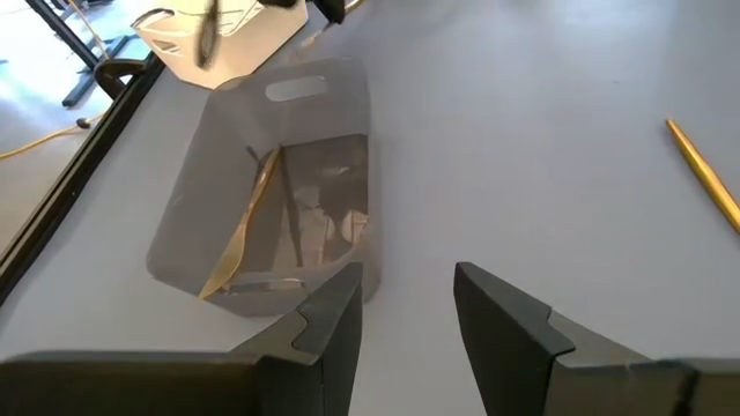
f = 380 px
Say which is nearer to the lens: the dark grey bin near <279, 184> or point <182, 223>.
Point <182, 223>
